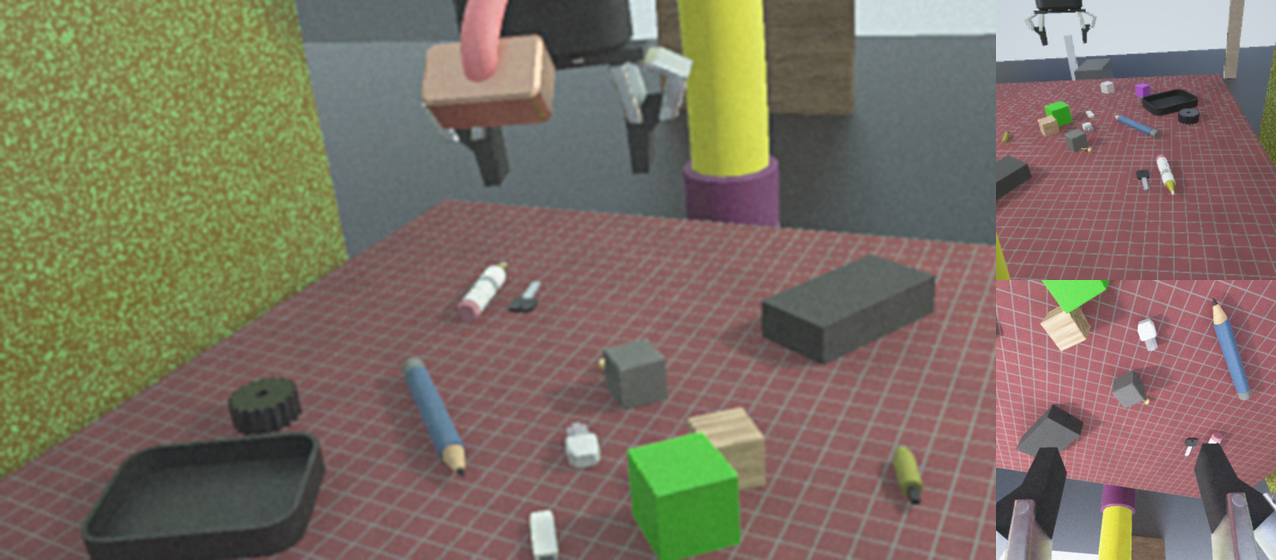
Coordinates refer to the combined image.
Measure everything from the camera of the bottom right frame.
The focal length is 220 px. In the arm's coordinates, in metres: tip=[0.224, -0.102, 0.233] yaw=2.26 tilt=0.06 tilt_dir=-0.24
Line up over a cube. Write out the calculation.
Cube: pixel (1066, 327)
Where the gripper would land: (1135, 316)
Error right in the image: about -0.067 m
Error up in the image: about 0.001 m
Image right, in the arm's axes = (cos(yaw), sin(yaw)) = (cos(2.26), sin(2.26)) = (-0.636, 0.772)
Image up, in the arm's axes = (-sin(yaw), cos(yaw)) = (-0.772, -0.636)
Move = error right * image right + error up * image up = -0.067 * (-0.636, 0.772) + 0.001 * (-0.772, -0.636) = (0.042, -0.052) m
New position = tip + move = (0.224, -0.102) + (0.042, -0.052) = (0.266, -0.154) m
Length of the move = sqrt(0.042^2 + (-0.052)^2) = 0.067 m
Lined up before moving (within 0.02 m)? 0.067 >= 0.02, so no
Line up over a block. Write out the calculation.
Block: pixel (1128, 389)
Where the gripper would land: (1135, 316)
Error right in the image: about -0.008 m
Error up in the image: about -0.075 m
Image right, in the arm's axes = (cos(yaw), sin(yaw)) = (cos(2.26), sin(2.26)) = (-0.636, 0.772)
Image up, in the arm's axes = (-sin(yaw), cos(yaw)) = (-0.772, -0.636)
Move = error right * image right + error up * image up = -0.008 * (-0.636, 0.772) + (-0.075) * (-0.772, -0.636) = (0.063, 0.042) m
New position = tip + move = (0.224, -0.102) + (0.063, 0.042) = (0.287, -0.060) m
Length of the move = sqrt(0.063^2 + 0.042^2) = 0.076 m
Lined up before moving (within 0.02 m)? 0.076 >= 0.02, so no
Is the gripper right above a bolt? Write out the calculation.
Bolt: pixel (1146, 400)
Where the gripper would land: (1135, 316)
Error right in the image: about 0.016 m
Error up in the image: about -0.112 m
Image right, in the arm's axes = (cos(yaw), sin(yaw)) = (cos(2.26), sin(2.26)) = (-0.636, 0.772)
Image up, in the arm's axes = (-sin(yaw), cos(yaw)) = (-0.772, -0.636)
Move = error right * image right + error up * image up = 0.016 * (-0.636, 0.772) + (-0.112) * (-0.772, -0.636) = (0.076, 0.084) m
New position = tip + move = (0.224, -0.102) + (0.076, 0.084) = (0.300, -0.018) m
Length of the move = sqrt(0.076^2 + 0.084^2) = 0.113 m
Lined up (within 0.02 m)? 0.113 >= 0.02, so no
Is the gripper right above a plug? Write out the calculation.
Plug: pixel (1148, 334)
Where the gripper would land: (1135, 316)
Error right in the image: about 0.014 m
Error up in the image: about -0.014 m
Image right, in the arm's axes = (cos(yaw), sin(yaw)) = (cos(2.26), sin(2.26)) = (-0.636, 0.772)
Image up, in the arm's axes = (-sin(yaw), cos(yaw)) = (-0.772, -0.636)
Move = error right * image right + error up * image up = 0.014 * (-0.636, 0.772) + (-0.014) * (-0.772, -0.636) = (0.002, 0.020) m
New position = tip + move = (0.224, -0.102) + (0.002, 0.020) = (0.226, -0.082) m
Length of the move = sqrt(0.002^2 + 0.020^2) = 0.02010 m
Lined up (within 0.02 m)? 0.02010 >= 0.02, so no
